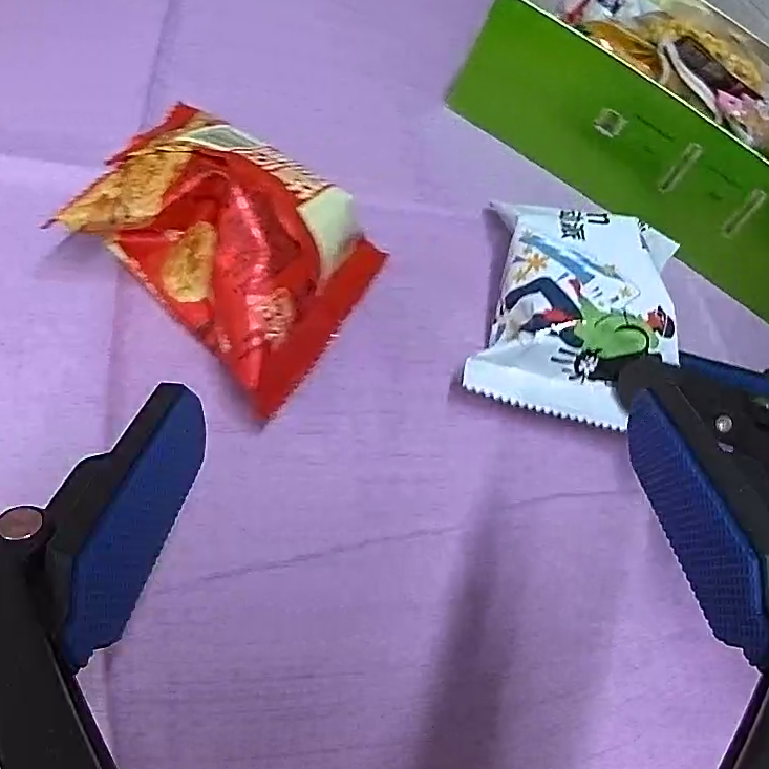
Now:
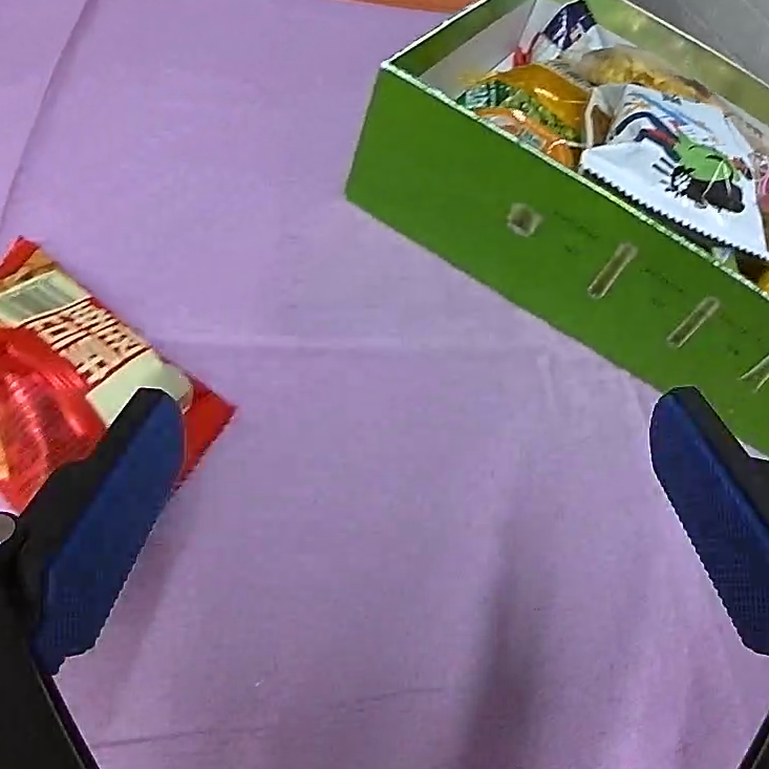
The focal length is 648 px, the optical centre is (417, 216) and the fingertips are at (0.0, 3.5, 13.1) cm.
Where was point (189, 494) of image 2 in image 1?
[354, 324]
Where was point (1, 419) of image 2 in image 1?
[197, 237]
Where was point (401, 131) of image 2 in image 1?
[517, 42]
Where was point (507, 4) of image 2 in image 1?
out of view
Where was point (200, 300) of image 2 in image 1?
[342, 170]
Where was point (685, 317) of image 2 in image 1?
[737, 208]
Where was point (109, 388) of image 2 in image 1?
[316, 206]
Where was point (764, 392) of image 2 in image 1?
out of view
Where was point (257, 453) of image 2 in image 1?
[410, 292]
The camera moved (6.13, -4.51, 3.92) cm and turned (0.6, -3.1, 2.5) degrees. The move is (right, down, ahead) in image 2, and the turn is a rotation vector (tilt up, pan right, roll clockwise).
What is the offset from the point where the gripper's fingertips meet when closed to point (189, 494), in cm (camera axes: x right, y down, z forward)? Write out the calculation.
In image 1: (354, 324)
Lens distortion: too large to triangulate
Estimated depth ≈ 17.0 cm
Right of the camera ≈ -6.7 cm
Down from the camera ≈ 8.2 cm
From the fingertips = (right, down, depth) − fingertips = (-6.7, 8.2, 17.0) − (0.0, 3.5, 13.1) = (-6.7, 4.7, 3.9) cm
Between the fingers? no
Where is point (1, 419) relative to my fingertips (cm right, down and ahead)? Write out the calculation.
In image 1: (197, 237)
Lens distortion: too large to triangulate
Estimated depth ≈ 13.4 cm
Right of the camera ≈ -10.6 cm
Down from the camera ≈ 5.2 cm
From the fingertips = (right, down, depth) − fingertips = (-10.6, 5.2, 13.4) − (0.0, 3.5, 13.1) = (-10.6, 1.7, 0.3) cm
Between the fingers? no
